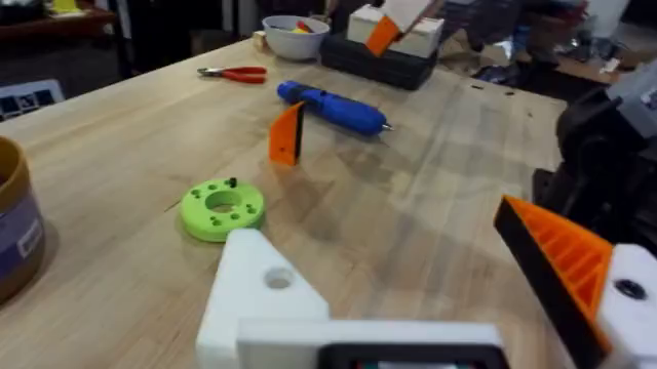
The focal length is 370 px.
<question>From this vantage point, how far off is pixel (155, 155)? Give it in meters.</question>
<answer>0.495</answer>
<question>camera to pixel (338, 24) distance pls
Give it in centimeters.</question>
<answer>98.1</answer>
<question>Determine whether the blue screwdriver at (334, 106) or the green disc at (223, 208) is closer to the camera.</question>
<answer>green disc</answer>
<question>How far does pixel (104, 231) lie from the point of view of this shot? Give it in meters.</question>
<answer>0.376</answer>
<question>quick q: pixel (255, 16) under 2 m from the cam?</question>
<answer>No.</answer>
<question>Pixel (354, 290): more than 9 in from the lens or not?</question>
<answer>Yes.</answer>
